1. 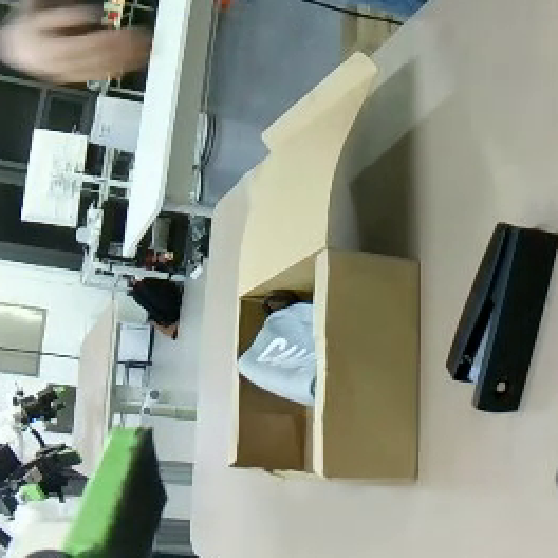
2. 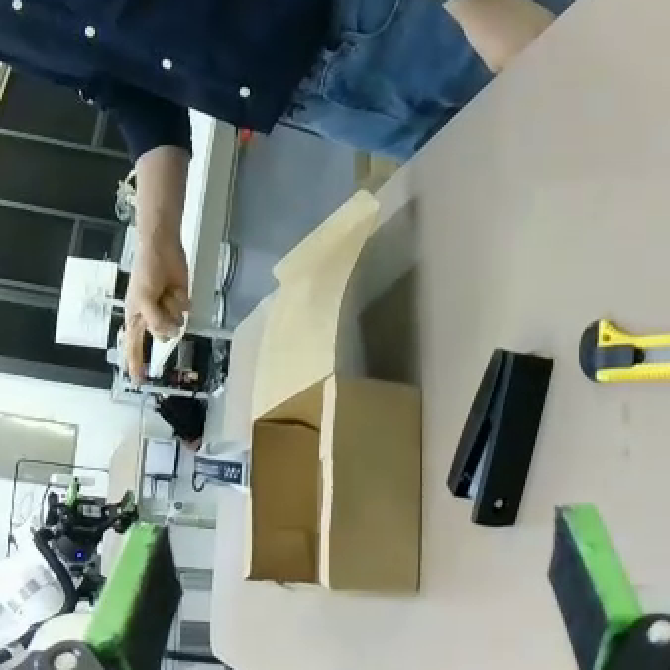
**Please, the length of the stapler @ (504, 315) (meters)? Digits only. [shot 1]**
0.119

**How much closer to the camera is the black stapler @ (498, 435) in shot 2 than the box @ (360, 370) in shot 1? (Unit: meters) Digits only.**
0.128

